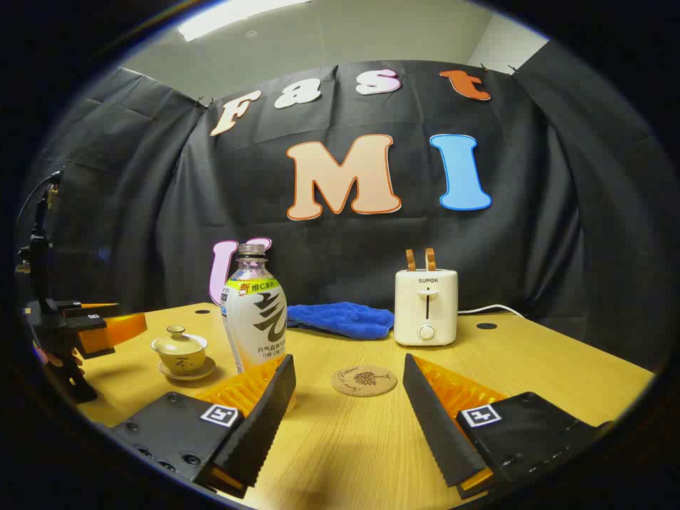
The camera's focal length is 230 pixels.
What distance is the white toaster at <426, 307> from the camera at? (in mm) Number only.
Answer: 373
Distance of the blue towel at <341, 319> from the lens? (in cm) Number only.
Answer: 50
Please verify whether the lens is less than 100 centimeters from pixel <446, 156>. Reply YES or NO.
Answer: YES.
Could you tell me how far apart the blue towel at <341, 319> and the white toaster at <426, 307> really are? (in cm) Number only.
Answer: 20
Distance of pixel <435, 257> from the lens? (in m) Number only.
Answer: 0.60
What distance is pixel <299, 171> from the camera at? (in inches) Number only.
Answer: 28
